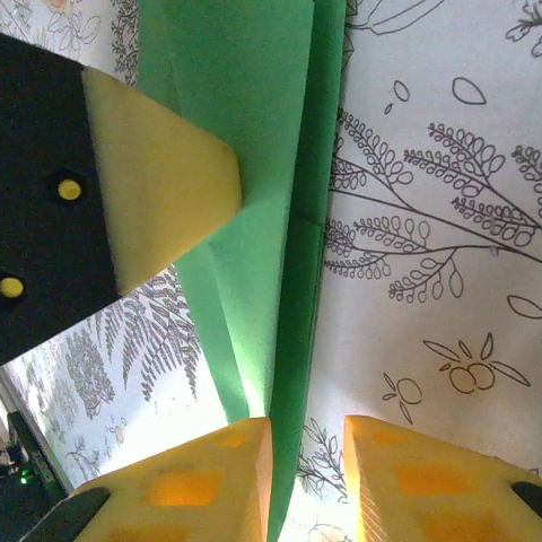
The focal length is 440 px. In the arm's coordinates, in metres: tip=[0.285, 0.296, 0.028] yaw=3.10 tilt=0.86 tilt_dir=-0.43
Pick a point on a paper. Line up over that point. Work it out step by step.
Paper: at (491, 302)
Where the gripper would land: (353, 415)
Offset right in the picture ≈ 0.032 m
Offset up in the picture ≈ 0.031 m
Picture right, in the arm's axes = (cos(yaw), sin(yaw)) = (cos(3.10), sin(3.10)) = (-0.999, 0.042)
Picture up, in the arm's axes = (-sin(yaw), cos(yaw)) = (-0.042, -0.999)
Move = offset right × picture right + offset up × picture up = 0.032 × (-0.999, 0.042) + 0.031 × (-0.042, -0.999) = (-0.033, -0.030) m
New position = tip + move = (0.285, 0.296) + (-0.033, -0.030) = (0.252, 0.266) m
Distance to move = √((-0.033)² + (-0.030)²) = 0.045 m
Lined up already (within 0.02 m)? 0.045 ≥ 0.02, so no
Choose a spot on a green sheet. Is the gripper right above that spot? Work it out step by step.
Green sheet: at (225, 62)
Where the gripper would land: (353, 415)
Offset right in the picture ≈ -0.028 m
Offset up in the picture ≈ 0.082 m
Picture right, in the arm's axes = (cos(yaw), sin(yaw)) = (cos(3.10), sin(3.10)) = (-0.999, 0.042)
Picture up, in the arm's axes = (-sin(yaw), cos(yaw)) = (-0.042, -0.999)
Move = offset right × picture right + offset up × picture up = -0.028 × (-0.999, 0.042) + 0.082 × (-0.042, -0.999) = (0.025, -0.083) m
New position = tip + move = (0.285, 0.296) + (0.025, -0.083) = (0.310, 0.213) m
Distance to move = √(0.025² + (-0.083)²) = 0.087 m
Lined up (within 0.02 m)? 0.087 ≥ 0.02, so no
